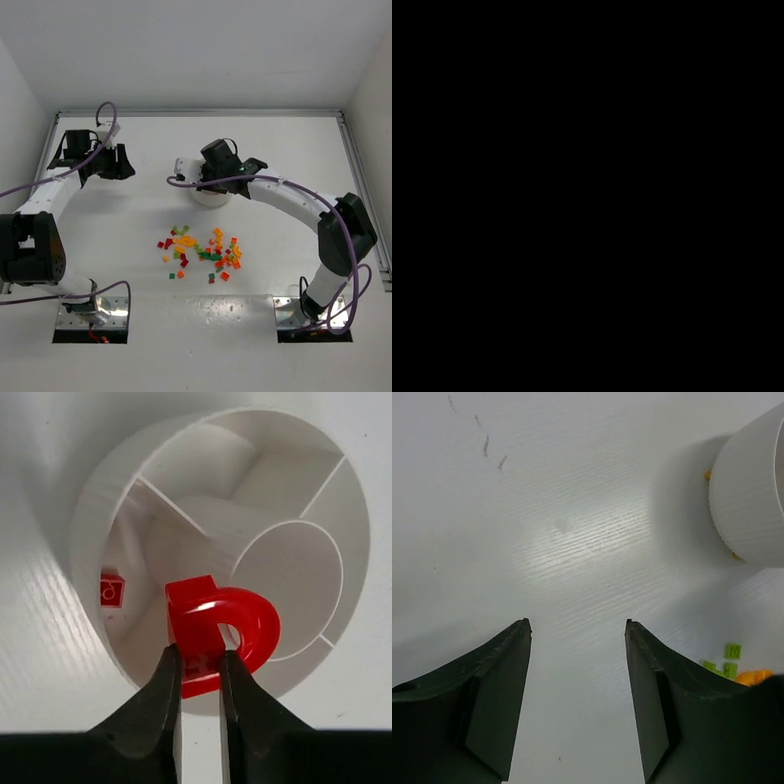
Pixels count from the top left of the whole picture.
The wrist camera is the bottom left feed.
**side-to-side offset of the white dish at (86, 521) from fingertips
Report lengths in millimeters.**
50 mm to the left.

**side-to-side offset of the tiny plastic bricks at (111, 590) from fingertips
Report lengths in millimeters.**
52 mm to the left.

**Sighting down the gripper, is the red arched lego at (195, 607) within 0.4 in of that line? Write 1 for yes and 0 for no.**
0

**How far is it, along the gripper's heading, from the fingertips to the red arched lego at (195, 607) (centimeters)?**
0.5 cm.

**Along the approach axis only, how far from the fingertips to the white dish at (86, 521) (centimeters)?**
6.2 cm.

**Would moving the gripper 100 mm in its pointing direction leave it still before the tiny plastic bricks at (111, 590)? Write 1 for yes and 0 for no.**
0

